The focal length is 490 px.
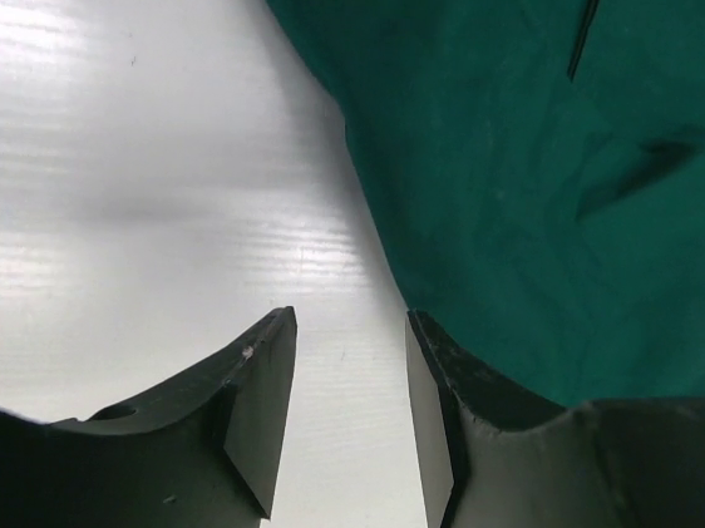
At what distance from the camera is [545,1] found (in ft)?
0.623

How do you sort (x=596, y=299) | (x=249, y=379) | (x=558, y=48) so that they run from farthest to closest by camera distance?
(x=596, y=299) > (x=558, y=48) > (x=249, y=379)

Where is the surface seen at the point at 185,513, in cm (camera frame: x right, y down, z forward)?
(-2.2, 3.3, 6.6)

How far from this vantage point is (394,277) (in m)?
0.215

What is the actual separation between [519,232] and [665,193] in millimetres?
89

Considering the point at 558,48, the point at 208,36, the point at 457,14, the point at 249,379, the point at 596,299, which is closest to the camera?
the point at 249,379

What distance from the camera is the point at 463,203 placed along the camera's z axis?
0.204 meters

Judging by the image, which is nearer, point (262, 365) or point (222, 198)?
point (262, 365)

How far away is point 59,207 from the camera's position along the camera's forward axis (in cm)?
16.1

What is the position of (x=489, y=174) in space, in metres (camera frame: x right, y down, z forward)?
(0.059, -0.038, 0.207)

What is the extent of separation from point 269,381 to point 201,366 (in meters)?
0.017

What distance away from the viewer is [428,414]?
88 mm

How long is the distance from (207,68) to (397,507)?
0.257 m

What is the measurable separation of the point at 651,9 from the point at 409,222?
143 mm

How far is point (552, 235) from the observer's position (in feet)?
0.769

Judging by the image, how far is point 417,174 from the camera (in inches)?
7.56

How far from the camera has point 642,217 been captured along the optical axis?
24.8cm

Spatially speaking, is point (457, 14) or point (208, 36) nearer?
point (208, 36)

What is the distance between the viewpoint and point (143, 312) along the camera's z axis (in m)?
0.185

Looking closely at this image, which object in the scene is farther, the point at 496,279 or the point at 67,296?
the point at 496,279

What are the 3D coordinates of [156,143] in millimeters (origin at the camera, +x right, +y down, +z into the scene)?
(-65, -40, 163)

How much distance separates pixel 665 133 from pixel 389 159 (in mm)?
156
